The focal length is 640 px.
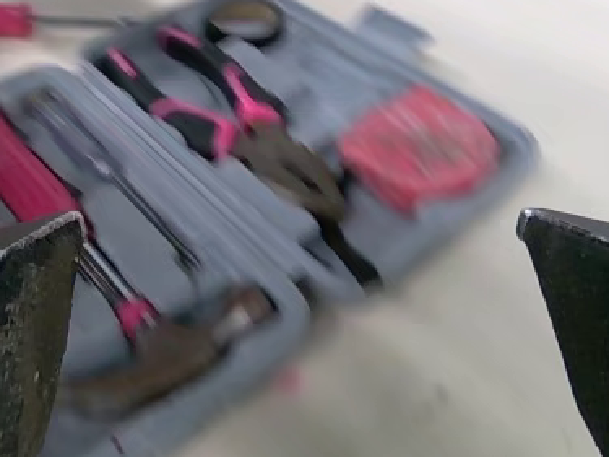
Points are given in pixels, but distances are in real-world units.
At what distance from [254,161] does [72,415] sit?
0.120 meters

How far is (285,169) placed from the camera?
10.09 inches

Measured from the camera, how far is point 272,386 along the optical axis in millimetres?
215

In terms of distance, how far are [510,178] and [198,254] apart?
0.125 m

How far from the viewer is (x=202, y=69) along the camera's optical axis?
1.015 feet

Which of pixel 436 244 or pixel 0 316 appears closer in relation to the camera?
pixel 0 316

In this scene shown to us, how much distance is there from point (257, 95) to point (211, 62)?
0.037 metres

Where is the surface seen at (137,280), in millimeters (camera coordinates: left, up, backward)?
(58, -18, -219)

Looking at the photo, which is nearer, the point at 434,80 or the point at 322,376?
the point at 322,376

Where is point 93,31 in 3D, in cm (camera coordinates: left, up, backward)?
(12.2, 11.3, -35.1)

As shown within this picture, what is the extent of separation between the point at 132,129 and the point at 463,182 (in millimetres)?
139

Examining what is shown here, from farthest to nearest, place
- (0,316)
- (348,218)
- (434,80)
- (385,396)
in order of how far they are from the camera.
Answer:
(434,80) > (348,218) > (385,396) > (0,316)

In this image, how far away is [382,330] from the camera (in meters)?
0.231

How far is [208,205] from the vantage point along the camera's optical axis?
0.788ft

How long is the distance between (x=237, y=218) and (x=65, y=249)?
0.470ft

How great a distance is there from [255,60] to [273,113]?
4.6 centimetres

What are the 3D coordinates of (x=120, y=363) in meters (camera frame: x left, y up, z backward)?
(0.058, -0.043, -0.199)

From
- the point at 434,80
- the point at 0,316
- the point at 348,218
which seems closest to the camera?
the point at 0,316

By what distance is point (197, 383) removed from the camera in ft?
0.634

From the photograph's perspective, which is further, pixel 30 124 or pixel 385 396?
pixel 30 124

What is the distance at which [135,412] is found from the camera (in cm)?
18.7

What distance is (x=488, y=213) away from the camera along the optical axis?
269 millimetres

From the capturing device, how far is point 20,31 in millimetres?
343
